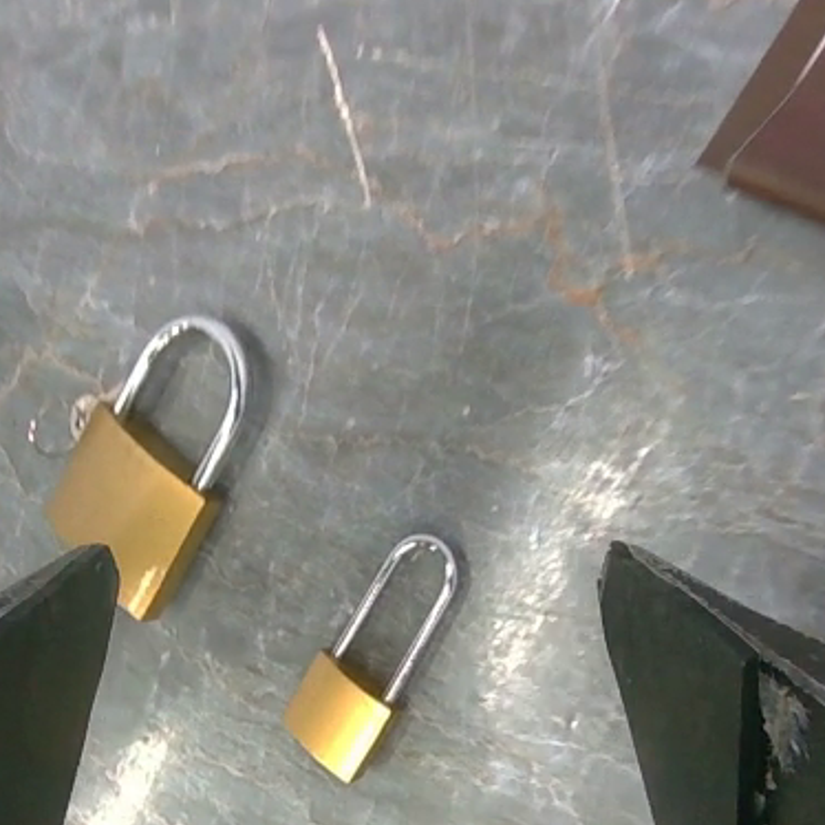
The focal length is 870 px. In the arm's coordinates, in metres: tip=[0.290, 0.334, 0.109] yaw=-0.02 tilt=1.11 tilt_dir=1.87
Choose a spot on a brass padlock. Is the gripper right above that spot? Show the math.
Brass padlock: pixel (336, 718)
Going straight down, the gripper lands at: (554, 573)
Error right in the image ~ -0.063 m
Error up in the image ~ -0.040 m
Image right, in the arm's axes = (cos(yaw), sin(yaw)) = (cos(-0.02), sin(-0.02)) = (1.000, -0.020)
Image up, in the arm's axes = (-sin(yaw), cos(yaw)) = (0.020, 1.000)
Move = error right * image right + error up * image up = -0.063 * (1.000, -0.020) + (-0.040) * (0.020, 1.000) = (-0.064, -0.039) m
Target = tip + move = (0.290, 0.334) + (-0.064, -0.039) = (0.226, 0.295) m
Distance to move = sqrt((-0.064)**2 + (-0.039)**2) = 0.075 m
Lined up (within 0.02 m)? 0.075 >= 0.02, so no
